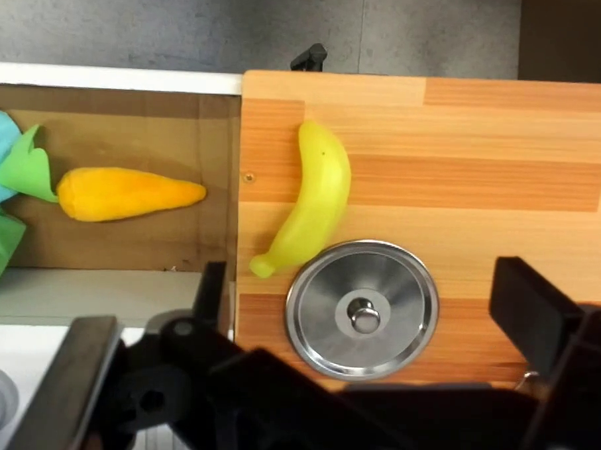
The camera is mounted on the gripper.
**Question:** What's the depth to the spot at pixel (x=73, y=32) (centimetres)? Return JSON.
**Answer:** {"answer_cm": 83.8}

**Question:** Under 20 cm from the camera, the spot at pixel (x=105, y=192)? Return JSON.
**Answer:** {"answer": false}

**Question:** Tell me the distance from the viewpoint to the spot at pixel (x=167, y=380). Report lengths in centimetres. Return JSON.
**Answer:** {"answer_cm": 10.2}

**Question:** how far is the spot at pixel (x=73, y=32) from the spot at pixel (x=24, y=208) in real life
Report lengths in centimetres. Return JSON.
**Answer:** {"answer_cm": 57.2}

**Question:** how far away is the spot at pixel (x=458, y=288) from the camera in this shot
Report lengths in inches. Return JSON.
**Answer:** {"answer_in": 13.1}

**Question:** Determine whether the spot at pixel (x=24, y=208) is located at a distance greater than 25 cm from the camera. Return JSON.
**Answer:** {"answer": true}

